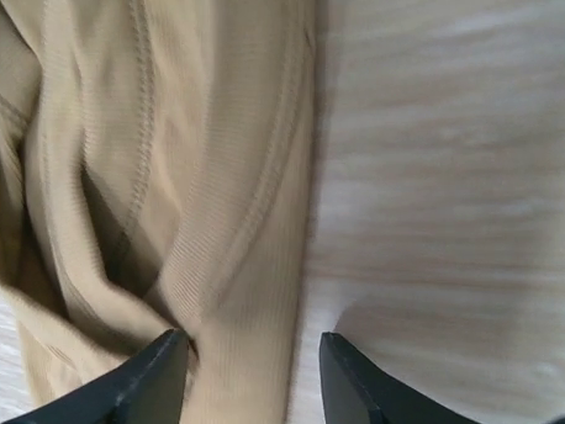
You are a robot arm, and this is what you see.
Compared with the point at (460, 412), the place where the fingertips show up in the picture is higher.
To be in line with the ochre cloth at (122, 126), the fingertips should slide 42 millimetres left.
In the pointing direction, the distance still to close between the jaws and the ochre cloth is 55 millimetres.
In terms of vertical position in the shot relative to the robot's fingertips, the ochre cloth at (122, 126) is further up.
